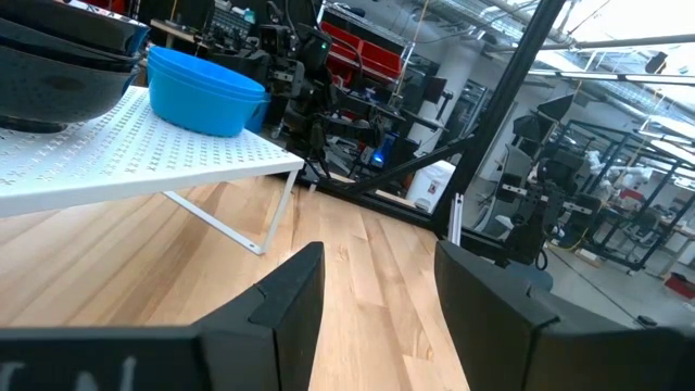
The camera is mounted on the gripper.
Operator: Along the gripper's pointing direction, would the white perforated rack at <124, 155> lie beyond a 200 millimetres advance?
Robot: Nope
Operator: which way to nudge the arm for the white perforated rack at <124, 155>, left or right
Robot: left
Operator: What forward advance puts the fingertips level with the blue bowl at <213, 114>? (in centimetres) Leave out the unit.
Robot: 24.8
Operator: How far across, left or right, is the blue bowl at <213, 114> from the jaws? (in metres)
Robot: left: 0.143
